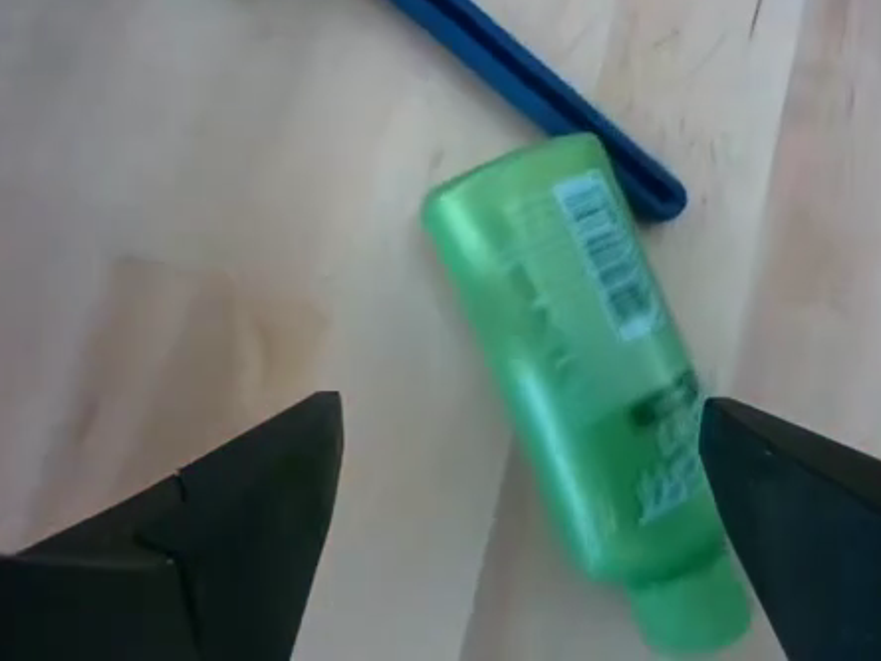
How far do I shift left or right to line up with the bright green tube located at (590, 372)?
Right by 0.5 inches
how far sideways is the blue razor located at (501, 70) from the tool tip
Left by 0.1 inches
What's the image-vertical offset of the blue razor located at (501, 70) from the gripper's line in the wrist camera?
Up by 2.2 inches
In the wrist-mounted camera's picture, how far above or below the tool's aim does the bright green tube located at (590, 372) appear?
Up by 0.2 inches
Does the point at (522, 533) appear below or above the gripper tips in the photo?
Below
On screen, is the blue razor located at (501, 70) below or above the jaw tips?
Above
